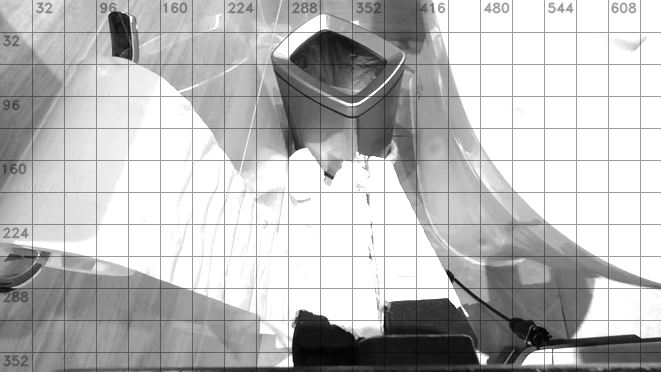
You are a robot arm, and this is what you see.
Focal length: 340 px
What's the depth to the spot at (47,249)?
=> ~13.8 cm
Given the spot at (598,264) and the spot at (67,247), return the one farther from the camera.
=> the spot at (598,264)
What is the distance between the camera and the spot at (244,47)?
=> ~54.3 cm
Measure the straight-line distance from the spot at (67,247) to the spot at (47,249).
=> ~0.8 cm
